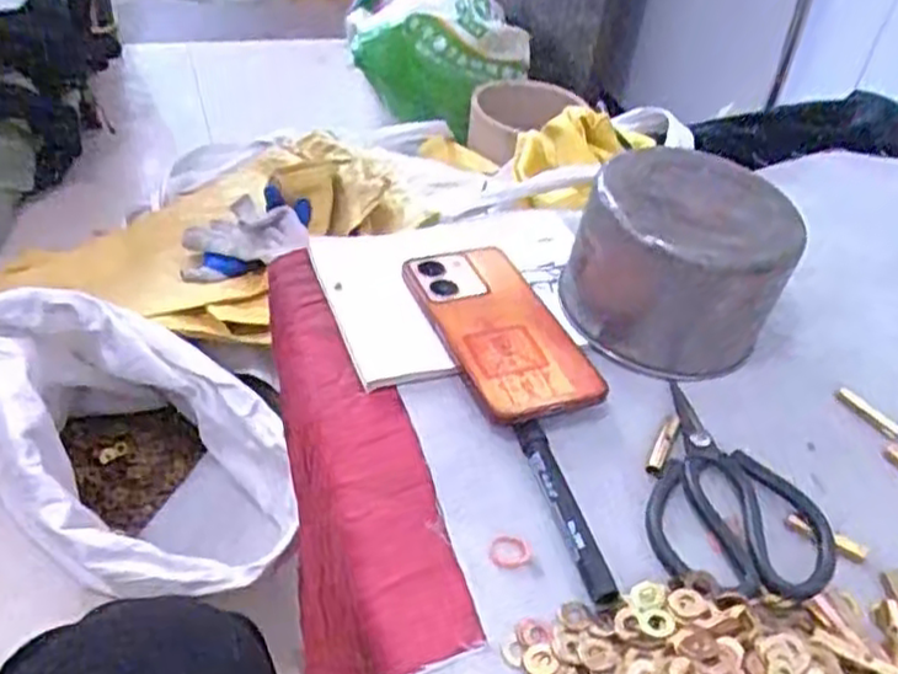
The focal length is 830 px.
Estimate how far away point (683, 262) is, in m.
0.491
